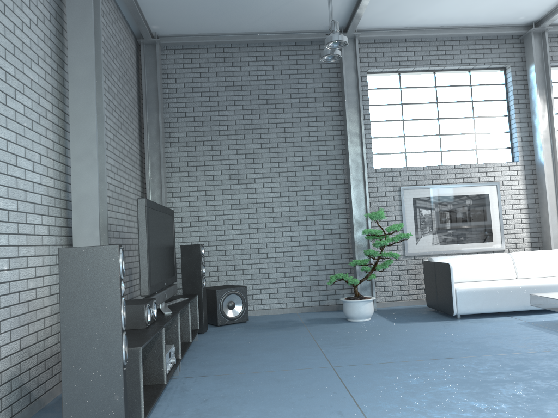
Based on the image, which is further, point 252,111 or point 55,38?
point 252,111

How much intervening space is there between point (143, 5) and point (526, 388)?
222 inches

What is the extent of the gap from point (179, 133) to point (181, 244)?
62.3 inches

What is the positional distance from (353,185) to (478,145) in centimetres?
218

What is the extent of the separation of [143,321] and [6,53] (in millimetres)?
1901

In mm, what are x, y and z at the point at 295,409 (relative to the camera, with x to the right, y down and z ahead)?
(101, 1217, 2936)

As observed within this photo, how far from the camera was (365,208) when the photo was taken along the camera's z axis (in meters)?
6.79

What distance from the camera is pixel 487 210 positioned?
7.09 meters

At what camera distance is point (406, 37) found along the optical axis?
7.04 metres

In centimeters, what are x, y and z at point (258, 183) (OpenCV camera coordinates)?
(-30, -36, 694)

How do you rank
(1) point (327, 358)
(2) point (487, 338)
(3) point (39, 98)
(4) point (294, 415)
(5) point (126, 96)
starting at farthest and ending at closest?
(5) point (126, 96)
(2) point (487, 338)
(1) point (327, 358)
(3) point (39, 98)
(4) point (294, 415)

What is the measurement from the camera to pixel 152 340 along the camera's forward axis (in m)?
3.25

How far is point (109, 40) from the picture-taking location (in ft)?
17.7

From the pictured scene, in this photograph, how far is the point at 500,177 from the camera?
23.5 ft

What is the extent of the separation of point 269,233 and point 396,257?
190 cm

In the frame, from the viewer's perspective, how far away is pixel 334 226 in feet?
22.8

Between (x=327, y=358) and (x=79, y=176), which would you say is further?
(x=327, y=358)

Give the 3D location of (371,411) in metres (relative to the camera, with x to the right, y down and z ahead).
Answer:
(0.54, 1.18, 2.83)

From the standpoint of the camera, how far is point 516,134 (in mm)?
7220

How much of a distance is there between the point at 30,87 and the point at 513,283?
532 centimetres

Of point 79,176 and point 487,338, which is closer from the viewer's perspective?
point 79,176

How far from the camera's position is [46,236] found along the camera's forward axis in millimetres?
3456

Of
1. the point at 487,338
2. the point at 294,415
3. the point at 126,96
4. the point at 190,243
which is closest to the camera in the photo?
the point at 294,415
